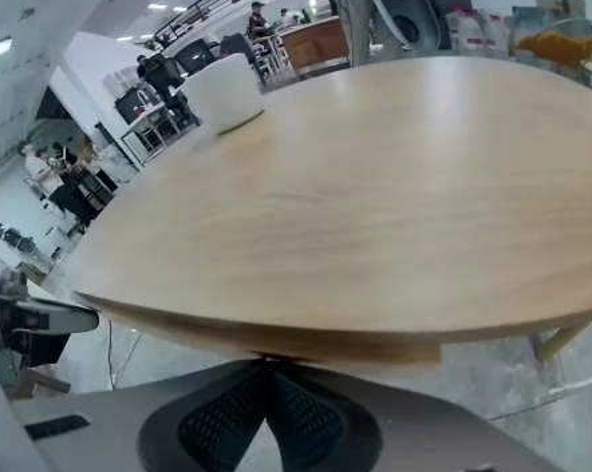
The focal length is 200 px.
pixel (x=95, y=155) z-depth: 2318 millimeters.
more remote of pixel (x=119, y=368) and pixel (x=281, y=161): Pixel (x=119, y=368).
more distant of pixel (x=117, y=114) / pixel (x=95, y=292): Pixel (x=117, y=114).
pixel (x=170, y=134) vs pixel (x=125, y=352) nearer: Pixel (x=125, y=352).
